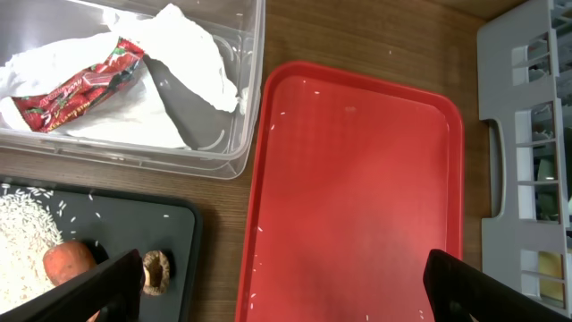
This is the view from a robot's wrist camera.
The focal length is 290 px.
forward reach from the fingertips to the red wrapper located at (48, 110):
19.8 centimetres
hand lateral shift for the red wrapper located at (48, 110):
22.8 centimetres to the left
